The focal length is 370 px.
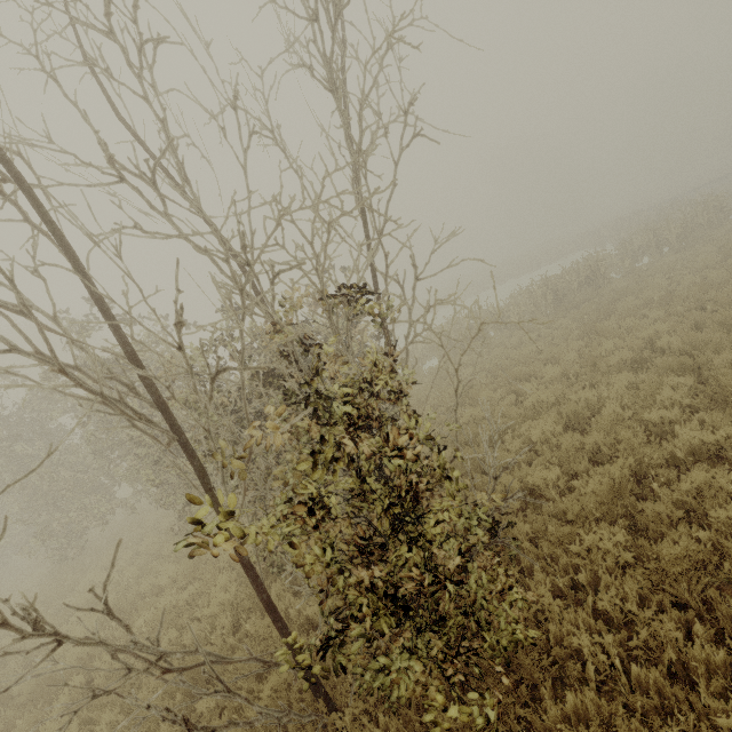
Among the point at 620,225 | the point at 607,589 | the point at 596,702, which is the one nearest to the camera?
the point at 596,702

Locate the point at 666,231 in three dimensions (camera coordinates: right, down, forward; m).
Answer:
(14.19, -6.35, 17.30)

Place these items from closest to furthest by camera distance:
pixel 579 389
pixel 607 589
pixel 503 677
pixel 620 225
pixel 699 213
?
1. pixel 503 677
2. pixel 607 589
3. pixel 579 389
4. pixel 699 213
5. pixel 620 225

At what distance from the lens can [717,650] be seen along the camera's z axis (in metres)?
3.14

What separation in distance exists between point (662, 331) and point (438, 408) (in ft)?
20.1

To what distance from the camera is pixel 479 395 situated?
10453mm

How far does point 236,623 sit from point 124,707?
1839mm

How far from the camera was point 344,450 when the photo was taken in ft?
5.81

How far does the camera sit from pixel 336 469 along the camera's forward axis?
5.55 feet

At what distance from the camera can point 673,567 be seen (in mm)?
3693

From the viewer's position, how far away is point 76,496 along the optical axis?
1198 centimetres

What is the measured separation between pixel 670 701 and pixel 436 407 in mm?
9206

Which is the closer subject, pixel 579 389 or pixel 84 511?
pixel 579 389

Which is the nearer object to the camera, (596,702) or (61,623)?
(596,702)

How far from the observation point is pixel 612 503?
4934mm

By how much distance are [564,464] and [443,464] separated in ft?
17.5

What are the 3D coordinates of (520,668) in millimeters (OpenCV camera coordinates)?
(1586, 3096, 3746)

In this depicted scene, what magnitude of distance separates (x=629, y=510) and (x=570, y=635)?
7.27ft

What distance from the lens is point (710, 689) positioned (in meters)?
2.99

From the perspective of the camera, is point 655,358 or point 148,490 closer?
point 655,358

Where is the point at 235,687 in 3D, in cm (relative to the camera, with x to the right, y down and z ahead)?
(-184, 452, 514)

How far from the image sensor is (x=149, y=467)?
937cm
